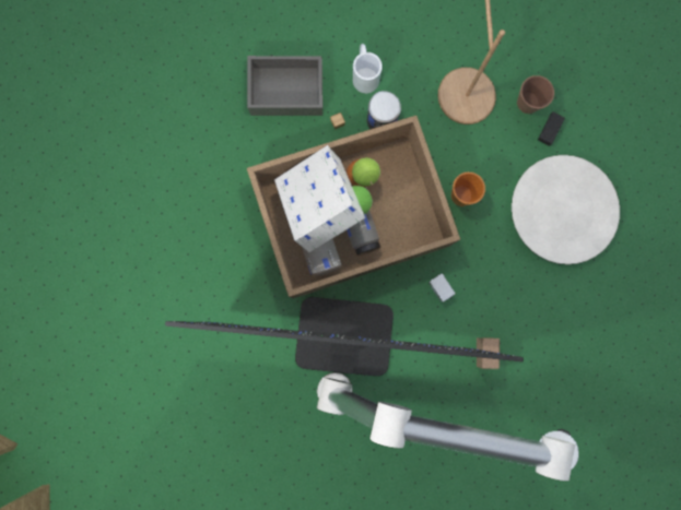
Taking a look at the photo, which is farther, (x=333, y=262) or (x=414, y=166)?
(x=414, y=166)

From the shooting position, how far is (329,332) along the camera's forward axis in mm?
1495

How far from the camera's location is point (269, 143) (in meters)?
1.55

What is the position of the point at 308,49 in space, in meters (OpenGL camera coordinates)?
(-0.077, 0.508, -1.580)

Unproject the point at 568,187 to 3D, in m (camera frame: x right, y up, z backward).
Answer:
(0.566, 0.168, -1.540)

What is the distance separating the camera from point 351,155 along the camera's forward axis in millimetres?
1549

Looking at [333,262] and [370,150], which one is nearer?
[333,262]

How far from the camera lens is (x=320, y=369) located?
1.49 meters

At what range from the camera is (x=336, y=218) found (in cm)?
132.4

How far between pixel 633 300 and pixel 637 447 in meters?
0.35

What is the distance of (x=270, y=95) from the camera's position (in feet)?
5.13

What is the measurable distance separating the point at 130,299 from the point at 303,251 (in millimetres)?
417

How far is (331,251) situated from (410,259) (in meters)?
0.20

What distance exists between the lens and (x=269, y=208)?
1.53 metres

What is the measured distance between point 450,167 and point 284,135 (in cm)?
41.3

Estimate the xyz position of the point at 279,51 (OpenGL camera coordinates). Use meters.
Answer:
(-0.150, 0.501, -1.579)

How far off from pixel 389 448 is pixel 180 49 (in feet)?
3.55

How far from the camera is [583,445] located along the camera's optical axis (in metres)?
1.48

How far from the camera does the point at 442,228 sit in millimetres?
1505

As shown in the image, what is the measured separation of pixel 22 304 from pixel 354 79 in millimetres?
933
